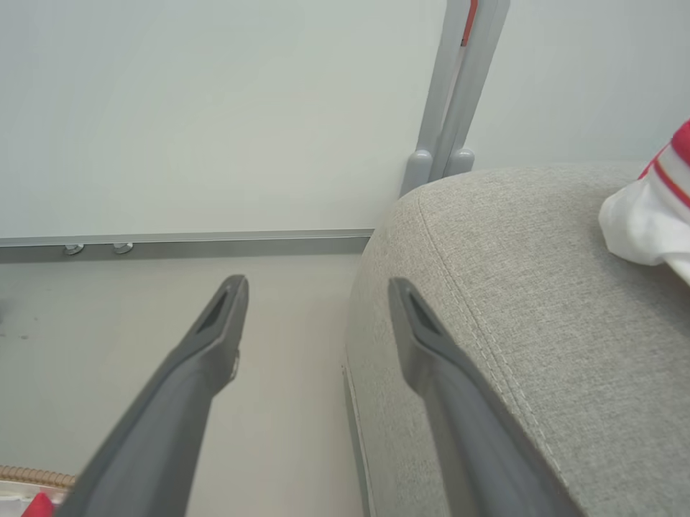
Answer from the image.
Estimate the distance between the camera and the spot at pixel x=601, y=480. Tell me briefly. Looks like 14.9 cm.
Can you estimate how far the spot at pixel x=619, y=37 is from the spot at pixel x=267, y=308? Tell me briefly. Somewhere around 65.3 cm.
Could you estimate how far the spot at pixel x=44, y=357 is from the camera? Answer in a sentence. I'd say 49.2 cm.
